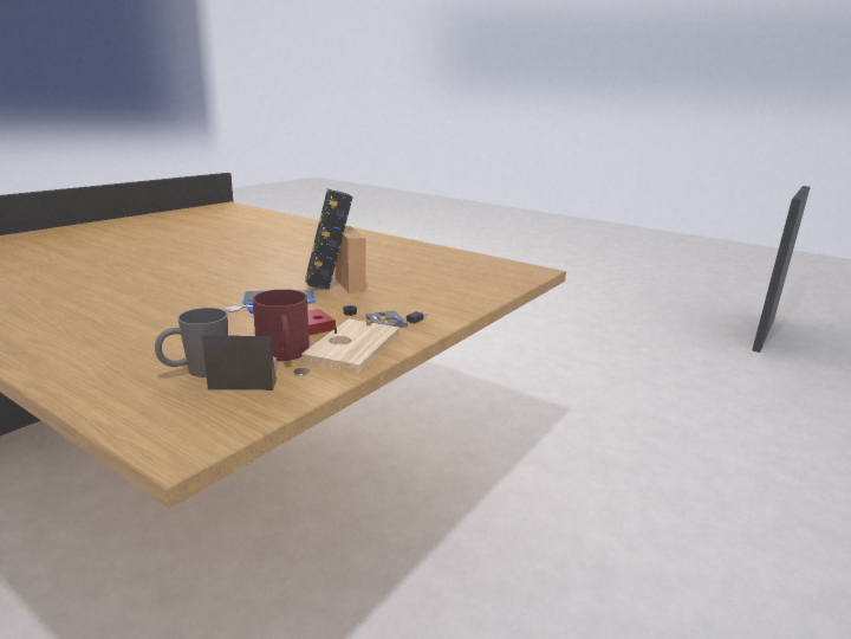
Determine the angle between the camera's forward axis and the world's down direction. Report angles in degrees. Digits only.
69
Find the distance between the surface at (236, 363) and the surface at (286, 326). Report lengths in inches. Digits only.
4
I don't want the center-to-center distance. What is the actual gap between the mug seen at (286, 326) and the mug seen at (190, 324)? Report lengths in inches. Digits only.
2
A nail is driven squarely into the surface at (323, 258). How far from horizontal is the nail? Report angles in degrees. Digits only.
1
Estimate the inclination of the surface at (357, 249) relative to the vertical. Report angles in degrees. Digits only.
0
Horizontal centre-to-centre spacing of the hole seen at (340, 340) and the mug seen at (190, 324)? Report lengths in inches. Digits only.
9
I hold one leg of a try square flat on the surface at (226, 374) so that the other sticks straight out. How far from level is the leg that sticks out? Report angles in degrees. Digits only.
0
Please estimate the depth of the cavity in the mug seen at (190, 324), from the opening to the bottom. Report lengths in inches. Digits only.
3
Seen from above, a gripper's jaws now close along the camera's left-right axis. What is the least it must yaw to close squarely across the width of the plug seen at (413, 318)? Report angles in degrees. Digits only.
36
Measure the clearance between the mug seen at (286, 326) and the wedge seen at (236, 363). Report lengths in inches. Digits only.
2
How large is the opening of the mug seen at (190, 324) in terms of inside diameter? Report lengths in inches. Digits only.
3
